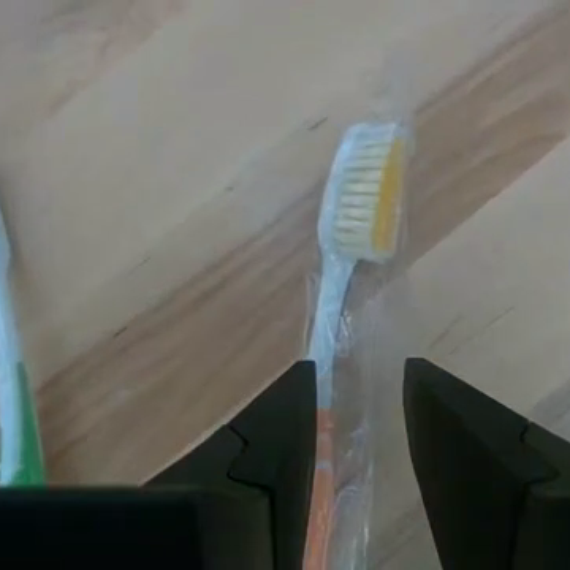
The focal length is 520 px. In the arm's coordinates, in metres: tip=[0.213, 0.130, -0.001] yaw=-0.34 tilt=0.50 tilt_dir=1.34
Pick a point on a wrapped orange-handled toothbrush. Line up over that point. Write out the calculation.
Wrapped orange-handled toothbrush: pixel (353, 238)
Going straight down, the gripper lands at: (364, 377)
Error right in the picture ≈ -0.002 m
Error up in the picture ≈ 0.031 m
Picture right, in the arm's axes = (cos(yaw), sin(yaw)) = (cos(-0.34), sin(-0.34)) = (0.943, -0.333)
Picture up, in the arm's axes = (-sin(yaw), cos(yaw)) = (0.333, 0.943)
Move = error right × picture right + error up × picture up = -0.002 × (0.943, -0.333) + 0.031 × (0.333, 0.943) = (0.008, 0.030) m
New position = tip + move = (0.213, 0.130) + (0.008, 0.030) = (0.221, 0.160) m
Distance to move = √(0.008² + 0.030²) = 0.031 m
Lined up before the move (within 0.02 m)? 0.031 ≥ 0.02, so no
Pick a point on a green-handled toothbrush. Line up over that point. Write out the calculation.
Green-handled toothbrush: pixel (2, 331)
Going straight down, the gripper lands at: (364, 377)
Error right in the picture ≈ -0.088 m
Error up in the picture ≈ 0.011 m
Picture right, in the arm's axes = (cos(yaw), sin(yaw)) = (cos(-0.34), sin(-0.34)) = (0.943, -0.333)
Picture up, in the arm's axes = (-sin(yaw), cos(yaw)) = (0.333, 0.943)
Move = error right × picture right + error up × picture up = -0.088 × (0.943, -0.333) + 0.011 × (0.333, 0.943) = (-0.079, 0.040) m
New position = tip + move = (0.213, 0.130) + (-0.079, 0.040) = (0.134, 0.170) m
Distance to move = √((-0.079)² + 0.040²) = 0.089 m
Lined up before the move (within 0.02 m)? 0.089 ≥ 0.02, so no
